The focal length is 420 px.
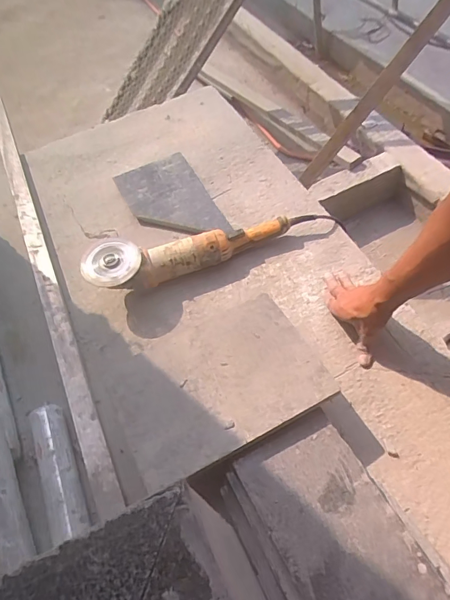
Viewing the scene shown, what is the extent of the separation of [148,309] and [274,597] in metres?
0.49

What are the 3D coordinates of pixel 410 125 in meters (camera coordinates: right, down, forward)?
(1.002, -0.944, 2.289)

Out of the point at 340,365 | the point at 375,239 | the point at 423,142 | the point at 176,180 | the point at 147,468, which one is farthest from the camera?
the point at 423,142

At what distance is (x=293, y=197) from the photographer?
941 mm

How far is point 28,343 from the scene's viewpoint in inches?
32.65

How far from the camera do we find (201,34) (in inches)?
75.81

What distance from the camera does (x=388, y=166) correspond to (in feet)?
6.02

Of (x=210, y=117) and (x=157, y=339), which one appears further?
(x=210, y=117)

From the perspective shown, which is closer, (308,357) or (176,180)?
(308,357)

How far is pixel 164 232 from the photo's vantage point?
36.13 inches

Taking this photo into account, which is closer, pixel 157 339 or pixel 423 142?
pixel 157 339

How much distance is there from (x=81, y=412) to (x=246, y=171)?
65.7cm

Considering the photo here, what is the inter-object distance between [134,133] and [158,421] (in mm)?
855

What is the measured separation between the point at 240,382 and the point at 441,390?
1.099 feet

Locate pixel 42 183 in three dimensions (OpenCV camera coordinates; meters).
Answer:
(-0.448, -0.287, 1.042)

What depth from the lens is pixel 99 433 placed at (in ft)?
2.15

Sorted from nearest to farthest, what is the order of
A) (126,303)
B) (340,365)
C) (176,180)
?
(340,365), (126,303), (176,180)

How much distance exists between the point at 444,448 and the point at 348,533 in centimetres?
22.2

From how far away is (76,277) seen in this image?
2.866 feet

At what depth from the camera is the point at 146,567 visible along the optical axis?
0.713 feet

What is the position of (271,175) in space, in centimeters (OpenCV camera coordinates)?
(11.0, -29.5, 100.1)

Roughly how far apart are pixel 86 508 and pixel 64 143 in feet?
2.98

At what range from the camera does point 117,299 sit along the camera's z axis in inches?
32.16
